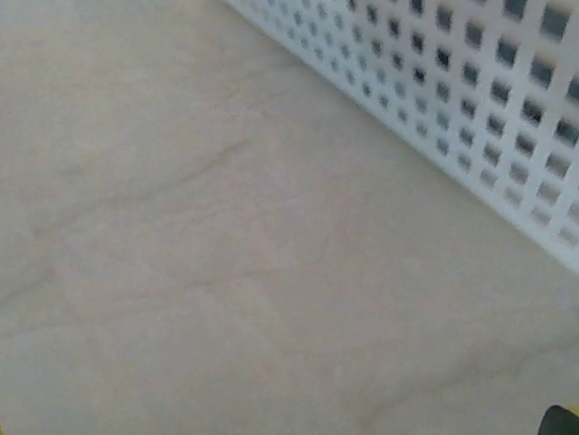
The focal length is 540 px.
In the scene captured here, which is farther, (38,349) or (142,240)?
(142,240)

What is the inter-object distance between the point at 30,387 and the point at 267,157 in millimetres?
125

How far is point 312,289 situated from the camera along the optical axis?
182mm

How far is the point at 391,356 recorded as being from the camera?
166mm

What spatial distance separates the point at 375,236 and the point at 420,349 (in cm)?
4.6

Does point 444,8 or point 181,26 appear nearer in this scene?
point 444,8

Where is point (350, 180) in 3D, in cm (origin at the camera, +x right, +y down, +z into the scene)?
(2.4, -1.5, 21.6)

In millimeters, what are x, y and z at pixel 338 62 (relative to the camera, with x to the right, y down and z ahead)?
(20, -64, 226)

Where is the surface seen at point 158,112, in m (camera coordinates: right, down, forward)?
(-0.061, -0.049, 0.247)

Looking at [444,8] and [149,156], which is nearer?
[444,8]

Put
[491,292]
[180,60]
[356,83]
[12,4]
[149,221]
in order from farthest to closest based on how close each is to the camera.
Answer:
[12,4], [180,60], [356,83], [149,221], [491,292]

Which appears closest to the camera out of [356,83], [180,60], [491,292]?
[491,292]

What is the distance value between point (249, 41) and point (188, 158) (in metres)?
0.093

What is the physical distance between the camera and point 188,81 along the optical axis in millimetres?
263

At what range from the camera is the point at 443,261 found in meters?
0.189

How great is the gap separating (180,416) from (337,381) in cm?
4.8

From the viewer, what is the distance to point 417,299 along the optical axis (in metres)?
0.179

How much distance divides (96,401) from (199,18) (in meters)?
0.223

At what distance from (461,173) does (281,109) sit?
8.8 cm

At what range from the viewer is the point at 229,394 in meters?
0.158

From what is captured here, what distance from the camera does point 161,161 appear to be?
0.225 metres

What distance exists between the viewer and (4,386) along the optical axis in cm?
15.9

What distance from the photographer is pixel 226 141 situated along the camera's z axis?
0.233m
